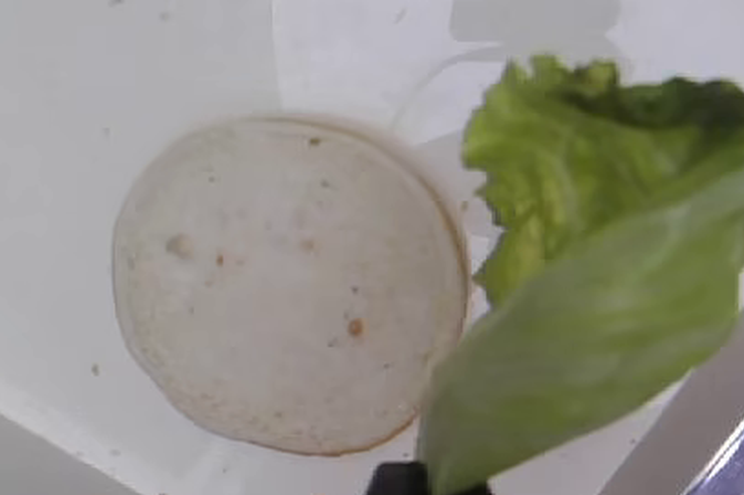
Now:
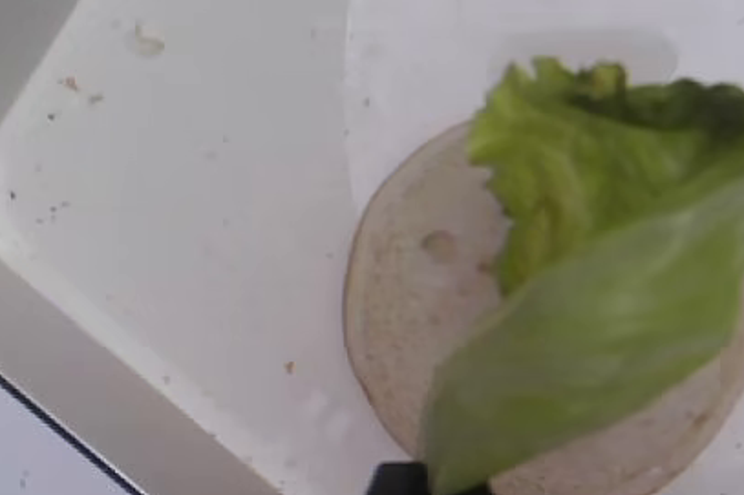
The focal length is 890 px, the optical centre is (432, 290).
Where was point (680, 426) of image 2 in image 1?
[412, 367]
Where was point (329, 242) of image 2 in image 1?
[104, 257]
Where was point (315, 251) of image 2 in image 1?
[94, 267]
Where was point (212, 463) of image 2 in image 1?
[47, 463]
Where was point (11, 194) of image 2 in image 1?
out of view
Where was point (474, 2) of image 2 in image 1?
[176, 35]
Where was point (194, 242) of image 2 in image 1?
out of view
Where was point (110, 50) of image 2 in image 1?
out of view
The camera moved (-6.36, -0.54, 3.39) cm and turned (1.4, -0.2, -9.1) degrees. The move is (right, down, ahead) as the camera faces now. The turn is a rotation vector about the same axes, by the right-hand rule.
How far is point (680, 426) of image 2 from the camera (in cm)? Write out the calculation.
Match in image 1: (412, 367)
Lens distortion: small
With the camera's turn undone = (412, 367) rotated by (-1.4, 0.2, 9.1) degrees = (401, 385)
Parallax in x = 401 - 680 = -279 px
Pixels from centre = 401 - 432 = -31 px
Depth = (focal length × move right - pixels from centre × move ahead) / parallax = (890 × (-6.36) - (-31) × 3.39) / (-279) = (-5660.4 - (-105.09)) / (-279) = -5555.31 / (-279) = 19.9 cm
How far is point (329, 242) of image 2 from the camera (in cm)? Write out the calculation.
Match in image 1: (104, 257)
Lens distortion: small
With the camera's turn undone = (104, 257) rotated by (-1.4, 0.2, 9.1) degrees = (116, 228)
Parallax in x = 116 - 329 = -213 px
Pixels from centre = 116 - 432 = -316 px
Depth = (focal length × move right - pixels from centre × move ahead) / parallax = (890 × (-6.36) - (-316) × 3.39) / (-213) = (-5660.4 - (-1071.24)) / (-213) = -4589.16 / (-213) = 21.5 cm
